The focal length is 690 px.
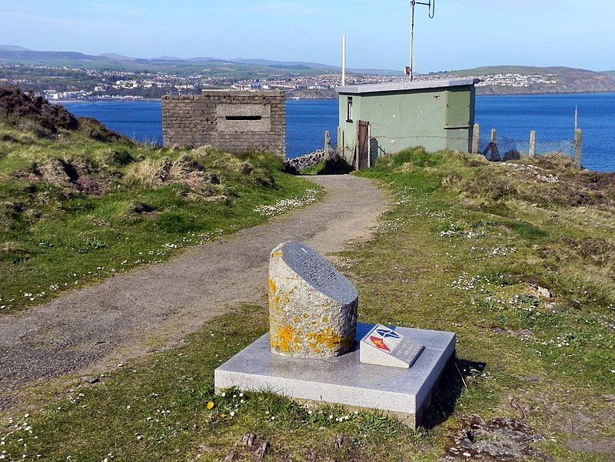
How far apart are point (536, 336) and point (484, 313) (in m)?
1.00

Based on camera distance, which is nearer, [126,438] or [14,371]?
[126,438]

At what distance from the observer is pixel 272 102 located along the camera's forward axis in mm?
28141

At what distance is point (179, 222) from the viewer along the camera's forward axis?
15000 millimetres

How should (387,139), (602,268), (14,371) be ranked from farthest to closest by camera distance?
(387,139) → (602,268) → (14,371)

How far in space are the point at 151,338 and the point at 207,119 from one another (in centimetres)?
2055

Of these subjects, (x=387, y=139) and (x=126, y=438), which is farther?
(x=387, y=139)

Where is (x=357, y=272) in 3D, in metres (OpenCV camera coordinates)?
(0.85, 0.70, 11.69)

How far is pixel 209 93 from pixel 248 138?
7.97ft

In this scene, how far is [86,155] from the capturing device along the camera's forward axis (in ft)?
62.2

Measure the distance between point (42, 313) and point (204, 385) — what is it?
3.70 m

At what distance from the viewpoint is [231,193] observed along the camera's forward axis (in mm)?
18594

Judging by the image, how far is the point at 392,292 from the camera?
34.6ft

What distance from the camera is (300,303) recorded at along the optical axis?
657 cm

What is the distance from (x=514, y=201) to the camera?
18.8 m

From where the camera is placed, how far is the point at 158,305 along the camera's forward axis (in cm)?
998

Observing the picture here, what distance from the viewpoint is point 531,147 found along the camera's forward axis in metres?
29.5

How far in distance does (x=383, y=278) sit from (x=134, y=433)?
6.10 metres

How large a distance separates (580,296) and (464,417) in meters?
4.77

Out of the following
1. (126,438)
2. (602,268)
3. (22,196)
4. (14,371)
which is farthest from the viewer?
(22,196)

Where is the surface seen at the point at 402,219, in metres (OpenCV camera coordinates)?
(2.27, -0.29, 16.48)

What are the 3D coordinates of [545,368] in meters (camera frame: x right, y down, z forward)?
(2.64, 1.52, 7.63)

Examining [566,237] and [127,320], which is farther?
[566,237]
